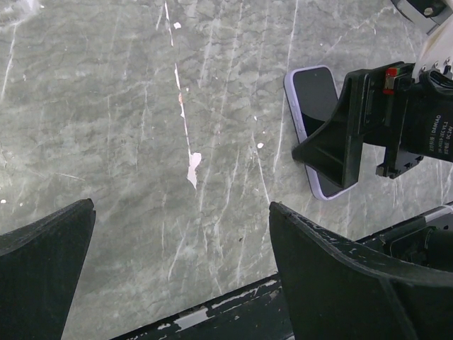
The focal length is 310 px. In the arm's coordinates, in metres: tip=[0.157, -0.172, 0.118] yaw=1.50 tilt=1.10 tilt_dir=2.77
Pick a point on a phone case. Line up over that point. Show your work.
Phone case: at (289, 88)
Where the gripper would land: (115, 208)
Error right in the image ≈ 0.187 m
Error up in the image ≈ 0.136 m
Image right, in the arm's axes = (cos(yaw), sin(yaw)) = (cos(1.50), sin(1.50)) = (0.071, 0.997)
Image up, in the arm's axes = (-sin(yaw), cos(yaw)) = (-0.997, 0.071)
Move = error right × image right + error up × image up = 0.187 × (0.071, 0.997) + 0.136 × (-0.997, 0.071) = (-0.122, 0.196) m
Goal = tip + move = (0.157, -0.172) + (-0.122, 0.196) = (0.035, 0.024) m
Distance to move = √((-0.122)² + 0.196²) = 0.231 m
Already lined up (within 0.02 m)? 0.231 ≥ 0.02, so no
